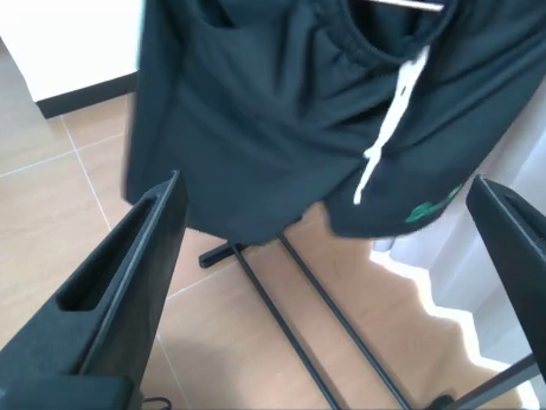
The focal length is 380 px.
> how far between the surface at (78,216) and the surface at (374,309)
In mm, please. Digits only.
1086
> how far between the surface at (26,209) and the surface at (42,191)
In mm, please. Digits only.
88
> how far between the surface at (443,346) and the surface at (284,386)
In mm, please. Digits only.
504
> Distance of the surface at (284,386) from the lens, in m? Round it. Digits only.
1.08
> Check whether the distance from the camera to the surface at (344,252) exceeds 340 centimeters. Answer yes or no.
No
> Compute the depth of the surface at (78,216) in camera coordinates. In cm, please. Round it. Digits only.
141
